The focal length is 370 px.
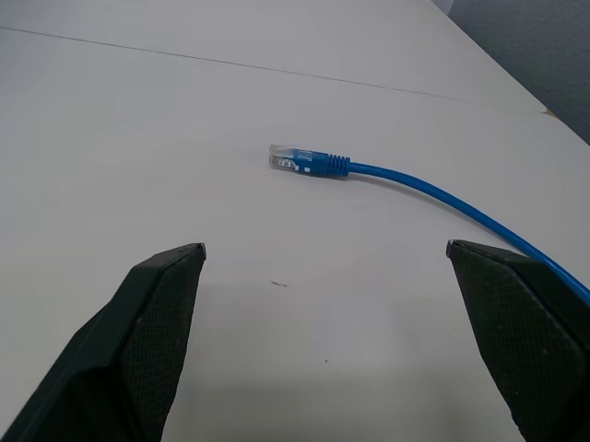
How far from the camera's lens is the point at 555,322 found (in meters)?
0.06

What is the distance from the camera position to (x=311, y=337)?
0.427ft

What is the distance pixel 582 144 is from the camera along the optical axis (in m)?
0.30

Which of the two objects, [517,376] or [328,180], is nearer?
[517,376]

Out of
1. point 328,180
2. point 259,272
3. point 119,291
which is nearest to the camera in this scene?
point 119,291

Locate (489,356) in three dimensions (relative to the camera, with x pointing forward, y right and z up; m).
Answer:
(0.080, 0.044, -0.030)

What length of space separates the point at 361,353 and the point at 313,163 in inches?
3.84

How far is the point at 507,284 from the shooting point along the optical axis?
0.243 ft

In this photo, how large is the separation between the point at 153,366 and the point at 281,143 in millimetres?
164

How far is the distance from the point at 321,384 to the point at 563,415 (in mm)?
73

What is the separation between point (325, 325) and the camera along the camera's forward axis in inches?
5.30

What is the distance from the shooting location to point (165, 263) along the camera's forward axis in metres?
0.08

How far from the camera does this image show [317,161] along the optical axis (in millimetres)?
187

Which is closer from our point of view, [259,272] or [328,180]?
[259,272]

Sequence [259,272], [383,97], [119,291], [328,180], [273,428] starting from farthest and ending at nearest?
1. [383,97]
2. [328,180]
3. [259,272]
4. [273,428]
5. [119,291]

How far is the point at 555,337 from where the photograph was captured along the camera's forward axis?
61 mm

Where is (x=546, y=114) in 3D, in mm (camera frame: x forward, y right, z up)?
(329, 234, 98)

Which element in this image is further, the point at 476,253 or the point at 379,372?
the point at 379,372

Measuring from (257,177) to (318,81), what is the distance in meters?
0.14

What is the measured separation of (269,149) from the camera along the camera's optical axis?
200 mm

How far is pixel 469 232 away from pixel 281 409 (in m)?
0.13

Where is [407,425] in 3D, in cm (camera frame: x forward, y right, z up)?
(11.2, 3.6, -6.4)

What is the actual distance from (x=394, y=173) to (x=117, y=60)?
205 millimetres
